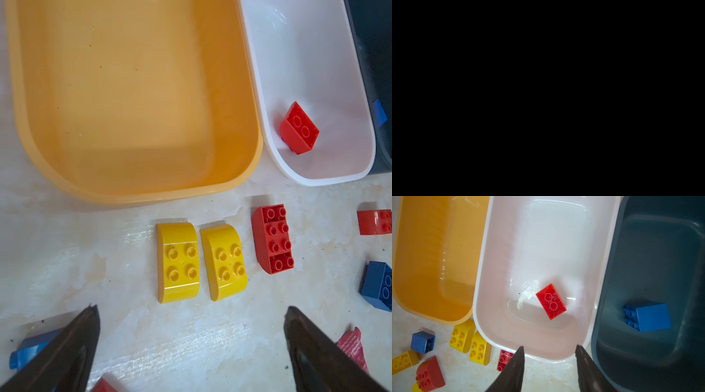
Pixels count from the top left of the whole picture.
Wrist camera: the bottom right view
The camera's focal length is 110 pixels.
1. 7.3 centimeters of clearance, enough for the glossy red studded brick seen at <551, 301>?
yep
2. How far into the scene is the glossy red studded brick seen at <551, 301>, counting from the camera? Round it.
about 18 centimeters
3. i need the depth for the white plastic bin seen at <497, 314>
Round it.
about 19 centimeters
